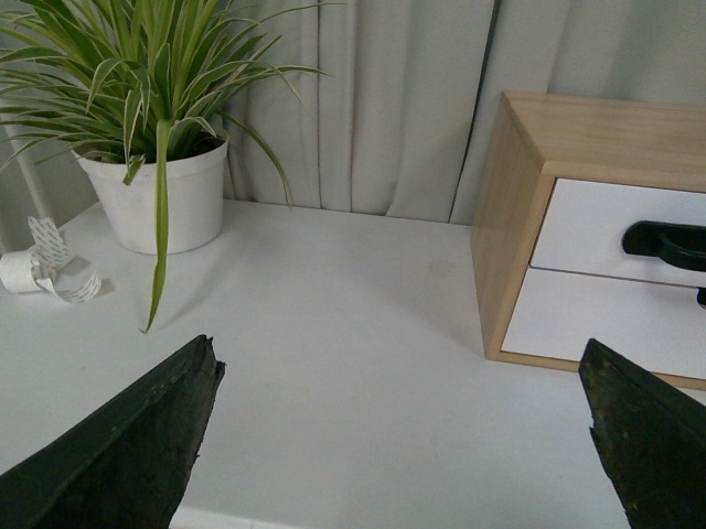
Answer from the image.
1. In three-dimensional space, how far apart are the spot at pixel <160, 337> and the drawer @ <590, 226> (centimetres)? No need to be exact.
~41 cm.
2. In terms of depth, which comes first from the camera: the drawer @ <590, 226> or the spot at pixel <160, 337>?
The drawer @ <590, 226>.
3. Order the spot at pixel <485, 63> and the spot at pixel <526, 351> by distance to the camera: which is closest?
The spot at pixel <526, 351>.
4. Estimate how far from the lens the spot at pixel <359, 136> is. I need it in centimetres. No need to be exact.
~62 cm.
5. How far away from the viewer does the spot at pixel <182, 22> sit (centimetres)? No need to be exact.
~46 cm.
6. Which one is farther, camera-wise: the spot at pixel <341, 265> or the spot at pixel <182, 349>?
The spot at pixel <341, 265>.
